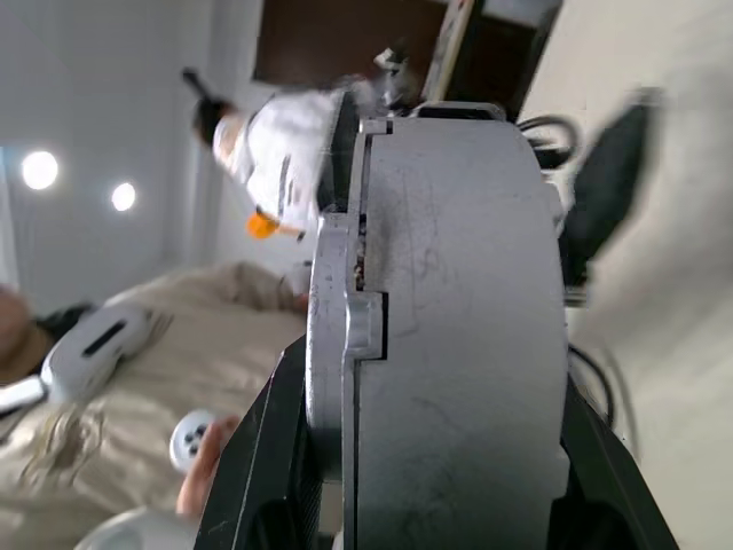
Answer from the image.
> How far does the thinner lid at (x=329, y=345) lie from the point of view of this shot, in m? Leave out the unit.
0.07
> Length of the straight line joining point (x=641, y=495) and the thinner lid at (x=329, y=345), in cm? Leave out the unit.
5
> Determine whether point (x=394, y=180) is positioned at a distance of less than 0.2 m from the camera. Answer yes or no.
Yes.
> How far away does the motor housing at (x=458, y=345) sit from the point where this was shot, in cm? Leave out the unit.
6
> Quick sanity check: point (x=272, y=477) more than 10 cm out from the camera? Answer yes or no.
No.
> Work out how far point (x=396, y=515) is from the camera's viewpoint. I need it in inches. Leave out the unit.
2
